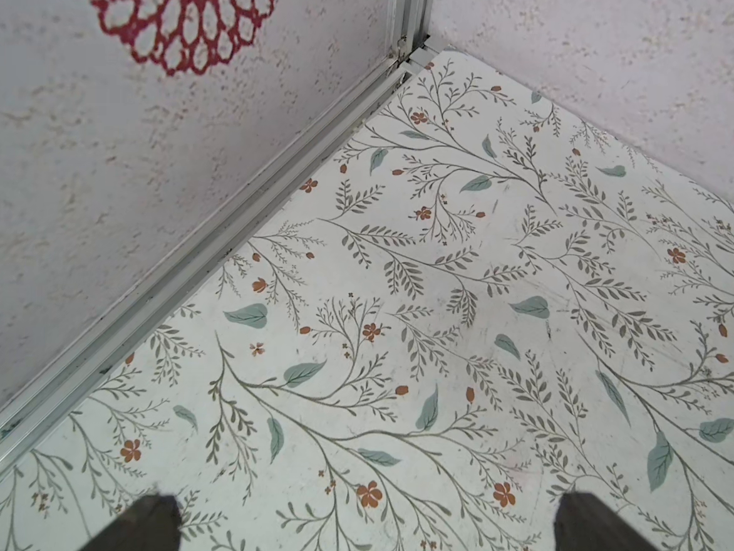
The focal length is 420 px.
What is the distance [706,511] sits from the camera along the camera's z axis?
272mm

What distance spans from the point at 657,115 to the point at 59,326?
0.556 m

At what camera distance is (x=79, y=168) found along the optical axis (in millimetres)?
284

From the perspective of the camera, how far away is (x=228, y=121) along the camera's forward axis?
37.0 centimetres

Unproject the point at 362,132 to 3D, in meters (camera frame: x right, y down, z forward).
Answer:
(-0.005, -0.128, 0.405)

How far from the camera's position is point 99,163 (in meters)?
0.294

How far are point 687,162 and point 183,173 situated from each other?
47.3cm

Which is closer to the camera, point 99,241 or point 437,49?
point 99,241

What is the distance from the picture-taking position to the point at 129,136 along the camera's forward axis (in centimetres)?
30.1

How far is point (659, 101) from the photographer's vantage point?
391 millimetres

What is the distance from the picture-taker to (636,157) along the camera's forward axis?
39.9 centimetres

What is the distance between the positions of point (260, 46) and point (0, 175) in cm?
20.5

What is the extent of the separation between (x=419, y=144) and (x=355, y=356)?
0.203m

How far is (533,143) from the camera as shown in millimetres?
404

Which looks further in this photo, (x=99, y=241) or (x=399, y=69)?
(x=399, y=69)

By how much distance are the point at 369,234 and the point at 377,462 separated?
168 millimetres

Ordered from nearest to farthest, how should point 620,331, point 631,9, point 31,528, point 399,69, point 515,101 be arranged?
1. point 31,528
2. point 620,331
3. point 631,9
4. point 515,101
5. point 399,69

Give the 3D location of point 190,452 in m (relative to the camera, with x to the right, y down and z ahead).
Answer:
(-0.117, 0.110, 0.283)

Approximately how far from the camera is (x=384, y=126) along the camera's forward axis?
409mm

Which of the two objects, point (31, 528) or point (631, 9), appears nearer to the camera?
point (31, 528)

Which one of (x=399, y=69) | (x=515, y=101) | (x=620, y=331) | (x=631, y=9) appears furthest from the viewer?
(x=399, y=69)

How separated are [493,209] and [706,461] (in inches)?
9.13

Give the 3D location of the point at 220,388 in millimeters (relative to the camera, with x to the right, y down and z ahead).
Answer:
(-104, 75, 301)
